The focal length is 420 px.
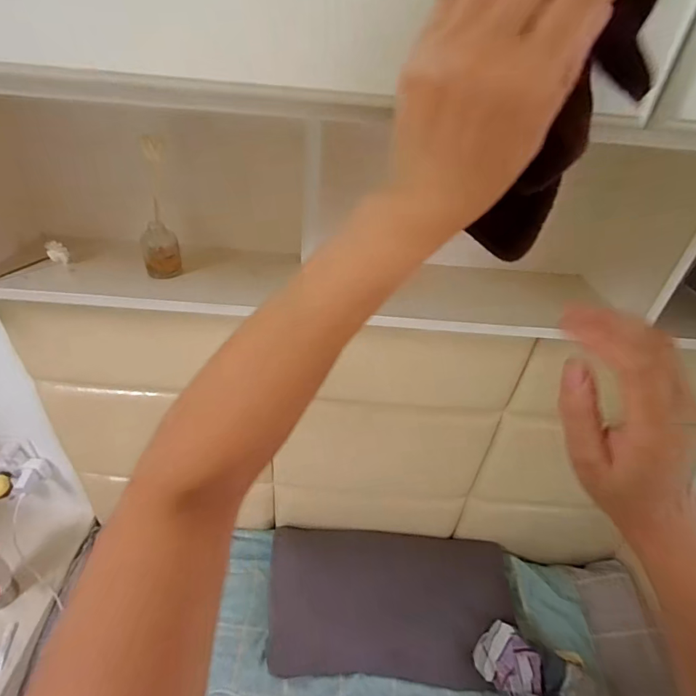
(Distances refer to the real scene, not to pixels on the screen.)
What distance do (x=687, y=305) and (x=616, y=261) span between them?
15.3cm

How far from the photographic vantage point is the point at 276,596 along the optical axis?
1.233 meters

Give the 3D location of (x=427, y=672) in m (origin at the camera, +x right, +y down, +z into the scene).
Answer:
(0.217, 0.888, 1.156)

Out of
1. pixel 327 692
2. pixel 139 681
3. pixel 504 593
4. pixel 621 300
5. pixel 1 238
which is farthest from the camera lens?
pixel 504 593

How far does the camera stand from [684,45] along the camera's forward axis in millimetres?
220

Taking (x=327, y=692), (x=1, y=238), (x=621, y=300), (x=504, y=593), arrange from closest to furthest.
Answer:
(x=1, y=238)
(x=621, y=300)
(x=327, y=692)
(x=504, y=593)

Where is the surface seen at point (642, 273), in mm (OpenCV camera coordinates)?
(544, -137, 790)

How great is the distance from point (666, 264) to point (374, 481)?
100.1 centimetres

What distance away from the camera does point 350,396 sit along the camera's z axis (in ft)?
4.507

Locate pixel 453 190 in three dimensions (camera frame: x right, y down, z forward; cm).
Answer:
(5.5, -8.3, 22.1)

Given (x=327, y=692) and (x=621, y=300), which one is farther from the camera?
(x=327, y=692)

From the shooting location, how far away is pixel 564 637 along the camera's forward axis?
1.264 meters

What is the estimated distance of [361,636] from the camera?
1.210 m

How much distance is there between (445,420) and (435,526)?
36.4 centimetres

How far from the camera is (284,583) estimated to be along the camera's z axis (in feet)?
4.124

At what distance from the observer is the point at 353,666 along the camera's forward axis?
1163 millimetres

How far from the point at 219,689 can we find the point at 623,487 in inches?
49.74

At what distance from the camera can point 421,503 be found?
54.81 inches

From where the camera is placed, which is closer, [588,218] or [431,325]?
[431,325]

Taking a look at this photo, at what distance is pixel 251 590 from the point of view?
128.8cm

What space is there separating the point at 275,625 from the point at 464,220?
52.07 inches

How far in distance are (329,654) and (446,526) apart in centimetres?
51.0

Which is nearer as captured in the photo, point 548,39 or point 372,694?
point 548,39
